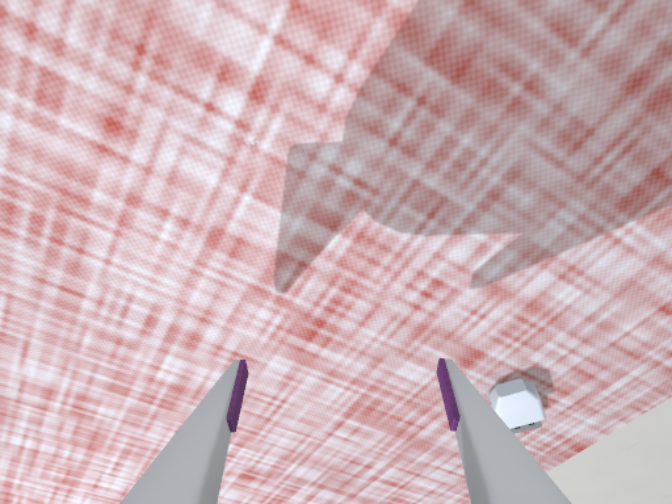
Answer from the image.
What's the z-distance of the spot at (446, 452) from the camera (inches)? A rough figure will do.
The camera is 8 in from the spot at (446, 452).
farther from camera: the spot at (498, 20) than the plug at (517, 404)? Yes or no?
No.
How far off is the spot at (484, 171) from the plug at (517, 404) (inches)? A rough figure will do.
My estimate is 4 in.
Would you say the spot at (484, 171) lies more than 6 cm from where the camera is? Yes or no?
Yes.
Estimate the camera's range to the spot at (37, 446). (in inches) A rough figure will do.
It's about 8 in away.
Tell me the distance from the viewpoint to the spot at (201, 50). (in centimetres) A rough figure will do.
Estimated at 10 cm.
